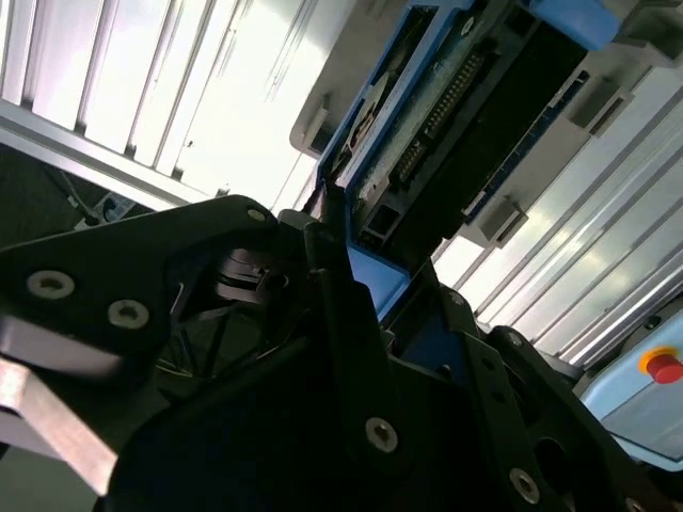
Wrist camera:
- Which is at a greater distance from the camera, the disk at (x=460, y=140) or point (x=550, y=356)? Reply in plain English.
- Of the disk at (x=460, y=140) and point (x=550, y=356), the camera is farther from point (x=550, y=356).
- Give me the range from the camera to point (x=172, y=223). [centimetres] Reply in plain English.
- Point (x=172, y=223) appears at a camera distance of 9.0 cm.
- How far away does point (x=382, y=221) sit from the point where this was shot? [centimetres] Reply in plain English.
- Point (x=382, y=221) is at a depth of 12.4 cm.
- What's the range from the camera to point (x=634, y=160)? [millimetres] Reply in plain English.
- The distance between the lens and point (x=634, y=160) is 355 mm.
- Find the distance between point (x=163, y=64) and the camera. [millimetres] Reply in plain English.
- The range from the camera to point (x=163, y=64) is 312 mm.
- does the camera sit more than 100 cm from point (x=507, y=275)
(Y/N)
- N.
